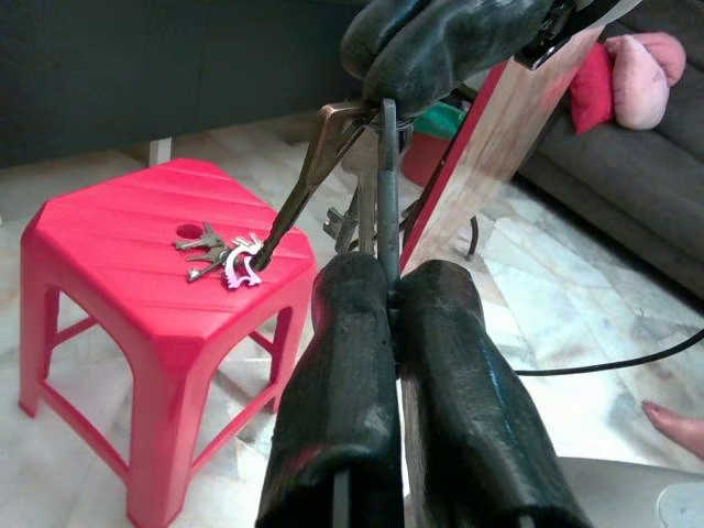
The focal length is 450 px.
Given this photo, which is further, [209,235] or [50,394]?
[50,394]

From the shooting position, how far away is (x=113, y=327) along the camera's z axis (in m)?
0.458

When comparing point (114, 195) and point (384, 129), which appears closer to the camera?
point (384, 129)

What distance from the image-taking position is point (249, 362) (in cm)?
96.0

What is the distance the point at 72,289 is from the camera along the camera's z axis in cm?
47.9

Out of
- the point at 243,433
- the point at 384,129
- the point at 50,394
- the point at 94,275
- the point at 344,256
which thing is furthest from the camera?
the point at 243,433

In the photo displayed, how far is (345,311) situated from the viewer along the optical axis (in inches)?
2.95

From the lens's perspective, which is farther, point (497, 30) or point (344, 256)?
point (497, 30)

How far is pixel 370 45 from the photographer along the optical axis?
12.4 cm

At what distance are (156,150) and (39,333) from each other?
566 millimetres

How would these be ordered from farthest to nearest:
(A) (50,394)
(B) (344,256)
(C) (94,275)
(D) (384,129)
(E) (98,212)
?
1. (A) (50,394)
2. (E) (98,212)
3. (C) (94,275)
4. (D) (384,129)
5. (B) (344,256)

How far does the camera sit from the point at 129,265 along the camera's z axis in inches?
19.59

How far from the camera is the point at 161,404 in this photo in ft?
1.584

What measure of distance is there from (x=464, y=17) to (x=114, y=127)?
3.064 feet

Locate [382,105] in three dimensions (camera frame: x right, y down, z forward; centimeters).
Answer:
(0.7, -4.2, 11.9)

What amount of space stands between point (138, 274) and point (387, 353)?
1.611 ft

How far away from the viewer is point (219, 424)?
2.771ft

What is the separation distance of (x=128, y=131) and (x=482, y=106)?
698 millimetres

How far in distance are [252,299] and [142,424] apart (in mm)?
196

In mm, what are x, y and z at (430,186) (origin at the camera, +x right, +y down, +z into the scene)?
(129, -133, 770)

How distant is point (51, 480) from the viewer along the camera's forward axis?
0.703m

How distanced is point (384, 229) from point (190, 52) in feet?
3.150

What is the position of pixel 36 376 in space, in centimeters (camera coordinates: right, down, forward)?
(-47.2, 16.8, 65.4)
